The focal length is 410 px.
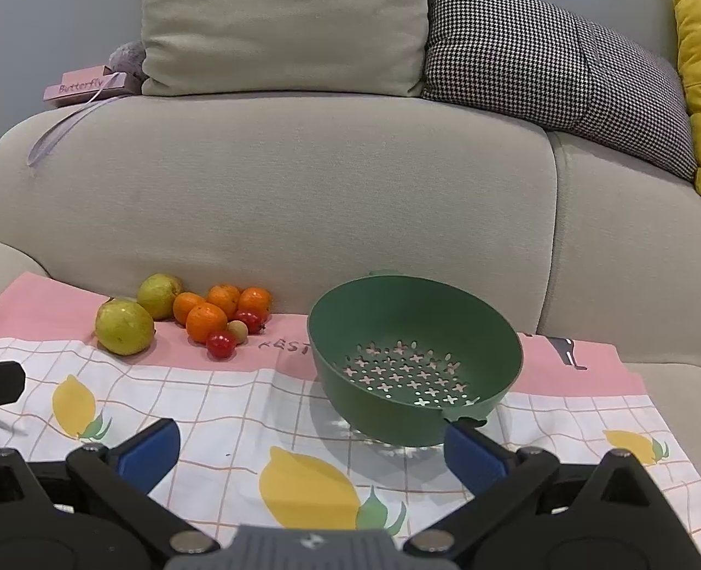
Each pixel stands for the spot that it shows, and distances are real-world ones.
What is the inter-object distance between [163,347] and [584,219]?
22.24 inches

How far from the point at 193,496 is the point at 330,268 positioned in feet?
1.04

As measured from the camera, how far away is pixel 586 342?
51.4 centimetres

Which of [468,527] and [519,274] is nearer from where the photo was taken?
[468,527]

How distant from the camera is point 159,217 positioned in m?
0.51

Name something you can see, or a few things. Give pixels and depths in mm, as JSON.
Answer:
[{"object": "empty colander", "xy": [416, 356], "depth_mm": 446}]

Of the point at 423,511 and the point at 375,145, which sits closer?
the point at 423,511

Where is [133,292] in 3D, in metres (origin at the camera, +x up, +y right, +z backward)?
(-0.005, -0.317, -0.542)

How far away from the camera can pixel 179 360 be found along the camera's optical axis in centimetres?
42.3

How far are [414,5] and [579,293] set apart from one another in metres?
0.47

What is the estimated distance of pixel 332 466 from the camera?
318 millimetres

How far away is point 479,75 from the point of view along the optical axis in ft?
1.61

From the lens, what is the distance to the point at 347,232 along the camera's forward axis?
50.5cm

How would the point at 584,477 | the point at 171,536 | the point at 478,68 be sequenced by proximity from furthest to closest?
the point at 478,68 > the point at 584,477 > the point at 171,536

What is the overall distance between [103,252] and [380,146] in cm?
42.1

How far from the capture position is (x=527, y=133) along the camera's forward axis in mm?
502

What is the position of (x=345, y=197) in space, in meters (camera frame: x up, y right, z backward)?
(0.108, -0.005, -0.498)

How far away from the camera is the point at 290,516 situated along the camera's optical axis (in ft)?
0.89
